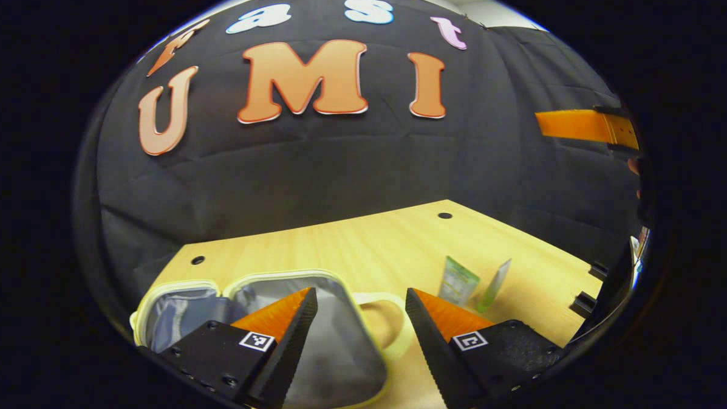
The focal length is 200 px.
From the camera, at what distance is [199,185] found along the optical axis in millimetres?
468

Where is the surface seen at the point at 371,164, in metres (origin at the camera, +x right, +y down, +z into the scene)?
(0.026, -0.151, 0.630)

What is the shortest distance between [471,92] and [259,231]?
105.4 centimetres

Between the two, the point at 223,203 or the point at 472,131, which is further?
the point at 472,131

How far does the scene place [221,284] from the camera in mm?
356

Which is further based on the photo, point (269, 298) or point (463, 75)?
point (463, 75)

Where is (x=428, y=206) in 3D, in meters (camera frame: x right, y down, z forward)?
(0.265, 0.010, 0.762)

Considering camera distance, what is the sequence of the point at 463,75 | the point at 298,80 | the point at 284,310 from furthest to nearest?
the point at 463,75 → the point at 298,80 → the point at 284,310

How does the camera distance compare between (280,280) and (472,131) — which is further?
(472,131)

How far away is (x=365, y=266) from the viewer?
44.3cm

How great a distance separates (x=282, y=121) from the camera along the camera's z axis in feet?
1.569

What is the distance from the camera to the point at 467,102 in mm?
620

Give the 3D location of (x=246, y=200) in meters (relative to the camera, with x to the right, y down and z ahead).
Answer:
(-0.382, -0.018, 0.552)

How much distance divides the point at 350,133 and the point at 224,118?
1.306ft

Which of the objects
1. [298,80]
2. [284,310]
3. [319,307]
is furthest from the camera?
[298,80]

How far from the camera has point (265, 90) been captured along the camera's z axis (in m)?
0.411

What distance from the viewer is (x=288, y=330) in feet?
0.246

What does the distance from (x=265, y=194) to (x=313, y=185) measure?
6.36 inches

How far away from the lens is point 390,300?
26.2cm

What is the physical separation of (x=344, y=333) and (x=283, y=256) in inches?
13.22

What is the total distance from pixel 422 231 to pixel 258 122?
0.618 m

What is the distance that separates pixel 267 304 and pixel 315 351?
15.7cm

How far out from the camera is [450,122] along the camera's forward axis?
0.645 meters
